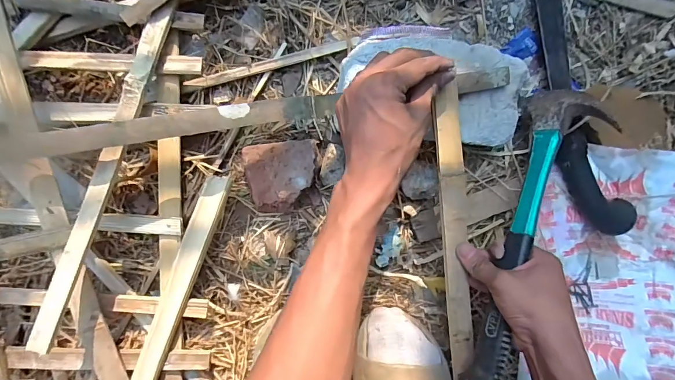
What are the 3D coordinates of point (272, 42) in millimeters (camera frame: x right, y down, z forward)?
(-76, -171, 427)

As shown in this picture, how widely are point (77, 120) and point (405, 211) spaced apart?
0.37 metres

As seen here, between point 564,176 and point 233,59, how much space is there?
41.4 centimetres

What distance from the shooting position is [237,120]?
0.34 m

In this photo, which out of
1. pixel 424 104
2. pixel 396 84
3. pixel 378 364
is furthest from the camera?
pixel 378 364

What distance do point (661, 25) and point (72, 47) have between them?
2.343 ft

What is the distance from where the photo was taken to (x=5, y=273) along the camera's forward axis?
0.42 m

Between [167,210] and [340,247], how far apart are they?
22.2 centimetres

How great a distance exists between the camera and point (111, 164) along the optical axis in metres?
0.35

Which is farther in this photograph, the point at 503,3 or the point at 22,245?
the point at 503,3

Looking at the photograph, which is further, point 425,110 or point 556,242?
point 556,242

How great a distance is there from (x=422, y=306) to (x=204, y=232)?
10.79 inches

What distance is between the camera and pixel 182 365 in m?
0.40

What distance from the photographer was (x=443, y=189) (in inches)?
14.82

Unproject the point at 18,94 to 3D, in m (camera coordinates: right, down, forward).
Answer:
(-0.288, -0.086, 0.333)

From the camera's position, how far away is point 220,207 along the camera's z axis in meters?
0.39

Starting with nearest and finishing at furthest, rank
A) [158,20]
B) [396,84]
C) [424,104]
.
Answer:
[396,84] → [424,104] → [158,20]

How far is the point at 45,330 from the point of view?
0.33 metres

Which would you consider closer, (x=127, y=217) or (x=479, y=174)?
(x=127, y=217)

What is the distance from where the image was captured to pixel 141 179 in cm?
42.1

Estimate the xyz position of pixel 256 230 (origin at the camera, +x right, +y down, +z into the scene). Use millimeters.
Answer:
(-95, 48, 435)

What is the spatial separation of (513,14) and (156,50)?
16.51 inches

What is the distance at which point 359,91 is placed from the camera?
30.0cm
